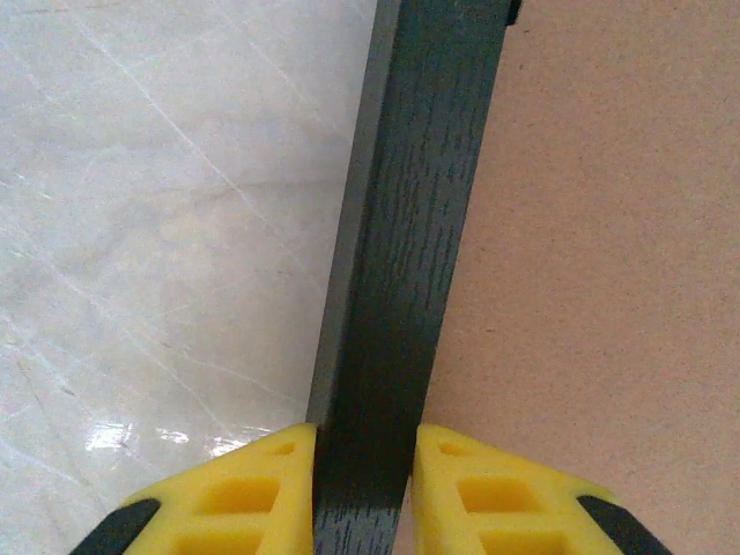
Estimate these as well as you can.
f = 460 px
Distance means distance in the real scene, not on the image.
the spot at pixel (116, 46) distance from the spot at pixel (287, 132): 4 cm
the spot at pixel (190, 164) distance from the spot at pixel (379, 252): 4 cm
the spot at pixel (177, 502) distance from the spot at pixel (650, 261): 13 cm
